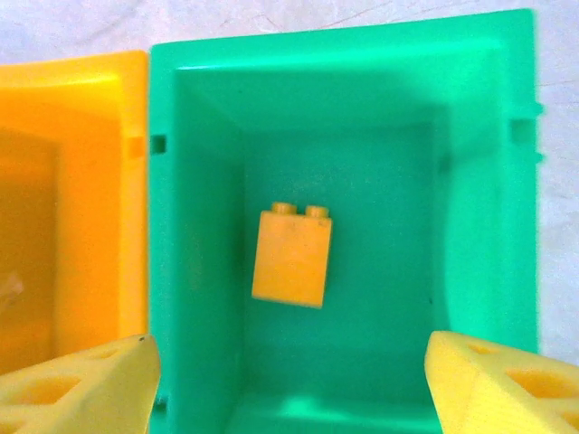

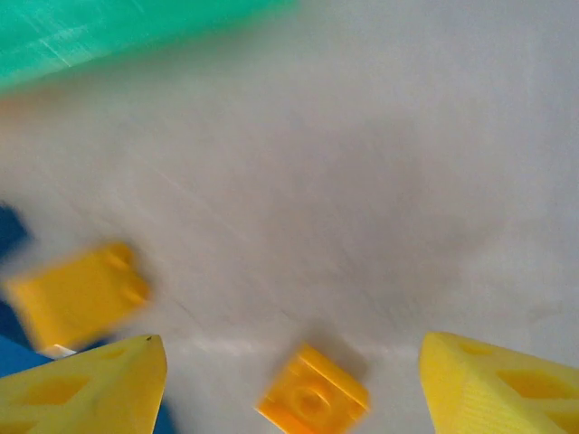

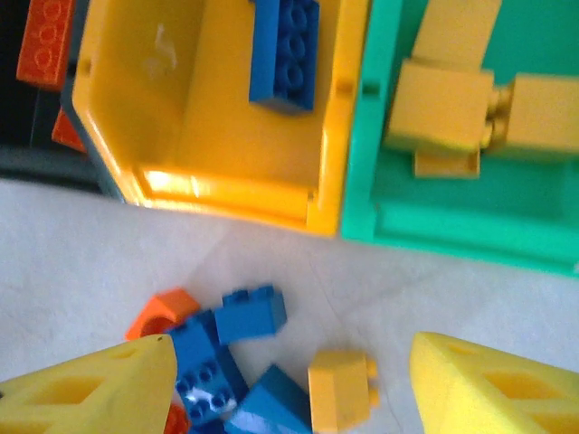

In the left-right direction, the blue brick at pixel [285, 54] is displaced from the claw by 0.2 cm to the left.
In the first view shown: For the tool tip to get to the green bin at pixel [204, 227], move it 3.5 cm to the left, 0.6 cm up and 6.0 cm forward.
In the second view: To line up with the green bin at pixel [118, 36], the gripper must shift left.
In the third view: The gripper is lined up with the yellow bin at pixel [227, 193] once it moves 3.1 cm to the left and 0.4 cm up.
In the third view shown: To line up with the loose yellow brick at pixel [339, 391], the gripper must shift right.
